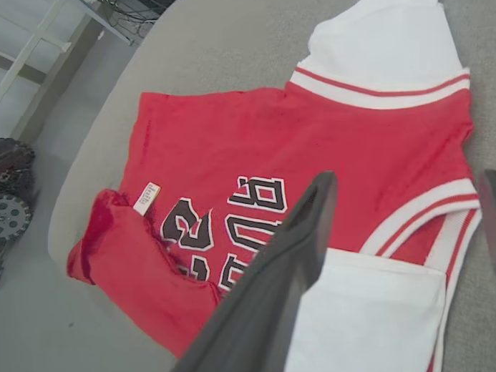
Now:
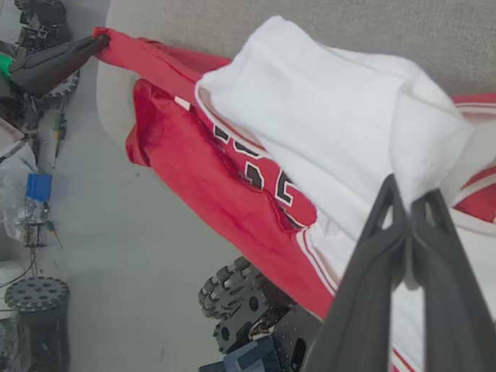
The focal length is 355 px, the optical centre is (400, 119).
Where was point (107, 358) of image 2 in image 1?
out of view
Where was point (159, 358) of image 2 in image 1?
out of view
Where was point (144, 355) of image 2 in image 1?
out of view
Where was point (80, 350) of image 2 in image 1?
out of view
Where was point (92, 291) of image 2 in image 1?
out of view
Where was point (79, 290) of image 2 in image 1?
out of view
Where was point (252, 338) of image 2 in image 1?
out of view
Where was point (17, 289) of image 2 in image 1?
out of view
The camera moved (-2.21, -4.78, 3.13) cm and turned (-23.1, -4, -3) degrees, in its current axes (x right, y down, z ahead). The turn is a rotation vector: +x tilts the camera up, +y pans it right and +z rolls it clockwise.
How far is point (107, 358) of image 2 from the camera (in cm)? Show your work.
In image 1: out of view, so can't triangulate
Depth by eye ≈ 116.8 cm
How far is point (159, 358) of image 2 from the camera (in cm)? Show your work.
In image 1: out of view, so can't triangulate
Depth by eye ≈ 100.6 cm
